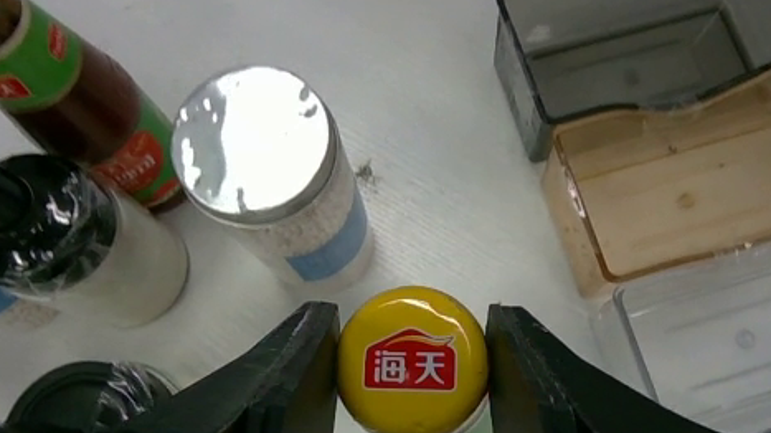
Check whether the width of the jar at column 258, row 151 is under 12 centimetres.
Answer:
Yes
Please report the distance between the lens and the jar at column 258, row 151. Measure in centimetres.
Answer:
The depth is 22.4 centimetres.
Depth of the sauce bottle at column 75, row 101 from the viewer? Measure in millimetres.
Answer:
It's 263 millimetres away.
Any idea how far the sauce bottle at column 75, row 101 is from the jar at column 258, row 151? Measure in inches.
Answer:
Roughly 3.8 inches in a straight line.
